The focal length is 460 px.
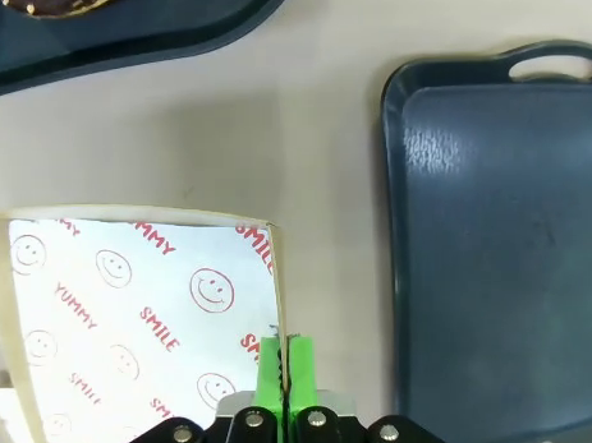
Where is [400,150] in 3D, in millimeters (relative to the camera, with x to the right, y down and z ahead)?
(75, -52, 325)

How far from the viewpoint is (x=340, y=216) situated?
345 millimetres

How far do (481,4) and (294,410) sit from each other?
31.6cm

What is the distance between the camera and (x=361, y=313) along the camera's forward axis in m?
0.367

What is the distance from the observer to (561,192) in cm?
33.4

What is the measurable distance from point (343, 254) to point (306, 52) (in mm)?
153

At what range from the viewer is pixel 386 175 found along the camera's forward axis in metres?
0.326

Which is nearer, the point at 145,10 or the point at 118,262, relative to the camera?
the point at 118,262

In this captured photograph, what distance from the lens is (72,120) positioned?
32.5cm

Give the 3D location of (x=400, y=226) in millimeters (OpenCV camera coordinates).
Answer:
(78, 3, 340)

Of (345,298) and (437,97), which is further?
(345,298)

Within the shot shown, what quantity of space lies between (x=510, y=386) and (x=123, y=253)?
37.6 cm

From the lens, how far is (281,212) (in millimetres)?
344

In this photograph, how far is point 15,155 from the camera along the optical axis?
0.331 metres

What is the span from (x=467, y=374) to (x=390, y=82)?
0.259 metres

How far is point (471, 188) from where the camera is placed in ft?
1.096

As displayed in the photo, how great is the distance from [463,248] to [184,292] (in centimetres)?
25.5

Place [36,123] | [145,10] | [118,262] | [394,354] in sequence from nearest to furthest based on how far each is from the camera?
[118,262] → [145,10] → [36,123] → [394,354]

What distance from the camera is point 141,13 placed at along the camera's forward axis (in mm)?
302

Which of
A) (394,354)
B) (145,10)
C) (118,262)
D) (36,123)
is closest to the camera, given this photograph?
(118,262)

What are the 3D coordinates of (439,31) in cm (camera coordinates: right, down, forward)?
(10.5, -13.9, 30.7)

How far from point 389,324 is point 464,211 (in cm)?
11.1

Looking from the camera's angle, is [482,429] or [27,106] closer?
[27,106]
